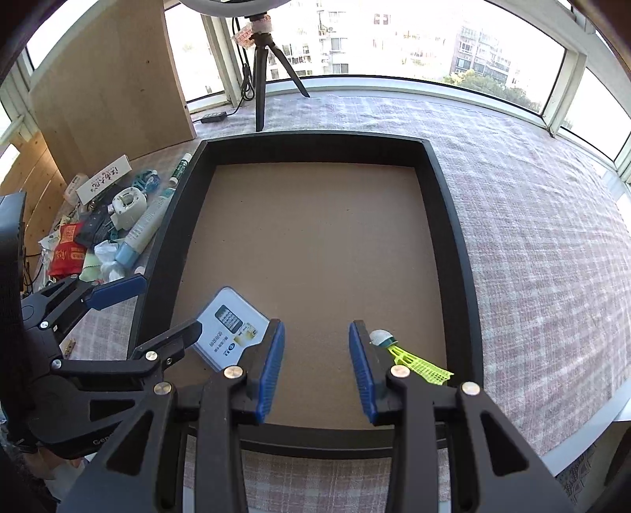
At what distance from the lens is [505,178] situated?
315 mm

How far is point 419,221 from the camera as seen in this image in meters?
0.277

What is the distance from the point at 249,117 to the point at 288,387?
0.474 metres

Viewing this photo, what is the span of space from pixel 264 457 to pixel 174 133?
0.550 metres

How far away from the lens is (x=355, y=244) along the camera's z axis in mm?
265

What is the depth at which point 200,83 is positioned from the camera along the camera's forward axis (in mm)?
412

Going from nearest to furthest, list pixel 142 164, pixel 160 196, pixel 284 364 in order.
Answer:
pixel 284 364 < pixel 160 196 < pixel 142 164

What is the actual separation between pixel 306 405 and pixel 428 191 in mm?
281

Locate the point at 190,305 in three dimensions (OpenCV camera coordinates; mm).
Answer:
(-140, 47, 239)

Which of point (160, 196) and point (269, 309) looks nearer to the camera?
point (269, 309)

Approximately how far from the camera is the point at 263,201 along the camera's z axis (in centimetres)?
29.6

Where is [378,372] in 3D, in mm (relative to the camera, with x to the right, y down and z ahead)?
(22, 39, 79)

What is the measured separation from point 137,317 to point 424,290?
0.954ft

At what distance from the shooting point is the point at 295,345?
0.220m

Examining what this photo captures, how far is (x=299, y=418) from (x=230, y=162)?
341mm

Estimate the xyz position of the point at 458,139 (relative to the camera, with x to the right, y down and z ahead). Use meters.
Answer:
(0.265, -0.232, 0.359)

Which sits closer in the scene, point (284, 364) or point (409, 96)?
point (284, 364)

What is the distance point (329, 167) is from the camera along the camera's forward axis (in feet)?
1.047

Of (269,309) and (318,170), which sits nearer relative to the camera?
(269,309)

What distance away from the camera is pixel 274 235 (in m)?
0.273

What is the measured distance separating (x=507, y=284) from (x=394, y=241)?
16.4 centimetres

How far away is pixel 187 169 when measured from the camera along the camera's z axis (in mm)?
265

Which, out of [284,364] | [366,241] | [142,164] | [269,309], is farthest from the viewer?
[142,164]
